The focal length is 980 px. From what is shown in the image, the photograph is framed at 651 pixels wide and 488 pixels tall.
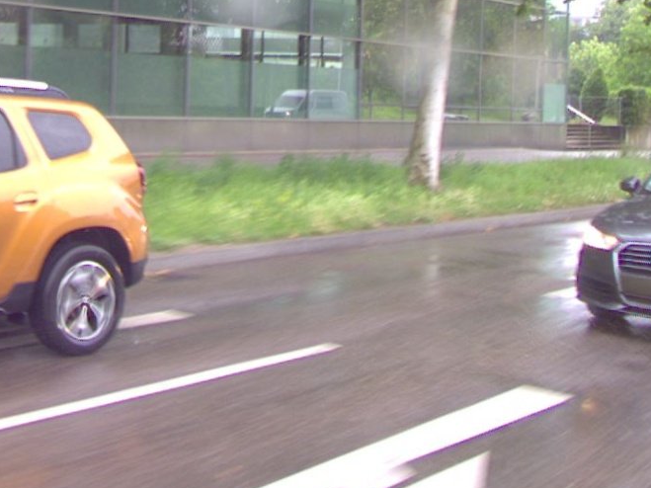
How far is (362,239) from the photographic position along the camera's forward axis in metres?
12.5

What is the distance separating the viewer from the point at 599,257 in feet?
25.8

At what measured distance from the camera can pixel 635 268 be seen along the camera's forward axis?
767 cm

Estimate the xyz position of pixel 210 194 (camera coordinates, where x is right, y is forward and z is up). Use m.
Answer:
(-1.51, 13.03, 0.61)

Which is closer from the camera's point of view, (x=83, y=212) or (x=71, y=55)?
(x=83, y=212)

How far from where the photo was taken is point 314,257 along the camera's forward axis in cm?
1111

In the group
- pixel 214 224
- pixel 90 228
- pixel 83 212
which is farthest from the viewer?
pixel 214 224

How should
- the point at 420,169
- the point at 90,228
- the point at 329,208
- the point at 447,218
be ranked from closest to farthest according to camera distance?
1. the point at 90,228
2. the point at 329,208
3. the point at 447,218
4. the point at 420,169

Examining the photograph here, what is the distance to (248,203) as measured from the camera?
41.1ft

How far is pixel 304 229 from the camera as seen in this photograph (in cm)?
1188

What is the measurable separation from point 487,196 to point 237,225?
21.6 feet

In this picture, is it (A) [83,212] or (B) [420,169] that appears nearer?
(A) [83,212]

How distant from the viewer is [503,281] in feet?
32.3

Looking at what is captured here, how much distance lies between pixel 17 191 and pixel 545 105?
38.0 m

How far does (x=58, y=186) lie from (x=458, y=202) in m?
9.81

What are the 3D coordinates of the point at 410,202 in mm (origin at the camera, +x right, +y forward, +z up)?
(1121, 14278, 578)

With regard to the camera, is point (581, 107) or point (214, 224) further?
point (581, 107)

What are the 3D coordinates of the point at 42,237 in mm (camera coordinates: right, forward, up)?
(-1673, 5737, 11)

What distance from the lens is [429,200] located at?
14322 mm

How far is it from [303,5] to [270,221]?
31624 mm

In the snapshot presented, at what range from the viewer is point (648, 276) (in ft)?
23.9

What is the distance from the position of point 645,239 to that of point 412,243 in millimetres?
4797

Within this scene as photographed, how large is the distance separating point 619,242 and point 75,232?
13.1 feet
